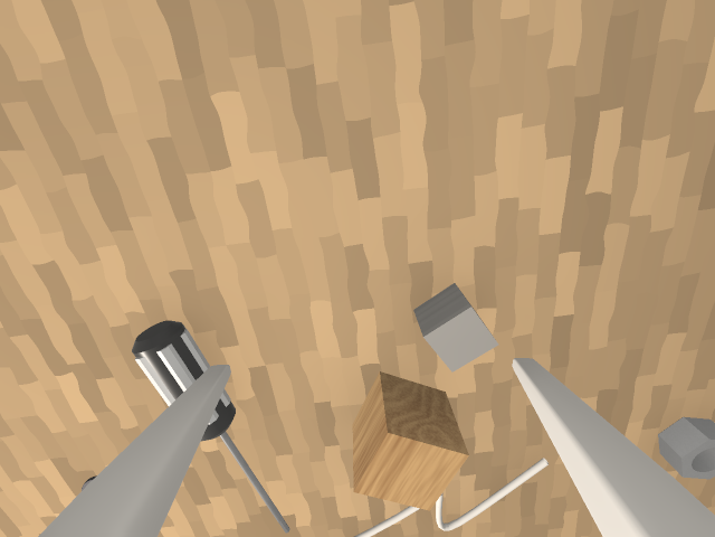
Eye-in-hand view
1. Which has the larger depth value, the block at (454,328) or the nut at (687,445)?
The nut.
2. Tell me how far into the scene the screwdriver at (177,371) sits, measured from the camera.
12.9 centimetres.
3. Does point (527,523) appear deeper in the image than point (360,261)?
Yes.
